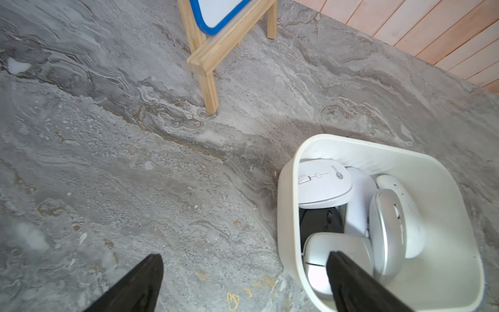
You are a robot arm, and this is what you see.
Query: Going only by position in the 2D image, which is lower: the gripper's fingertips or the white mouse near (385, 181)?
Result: The gripper's fingertips.
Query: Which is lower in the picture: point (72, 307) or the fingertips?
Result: Point (72, 307).
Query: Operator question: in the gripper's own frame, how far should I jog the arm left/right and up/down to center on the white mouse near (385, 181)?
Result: Right by 206 mm; down by 55 mm.
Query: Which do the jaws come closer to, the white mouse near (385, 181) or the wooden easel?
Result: The wooden easel.
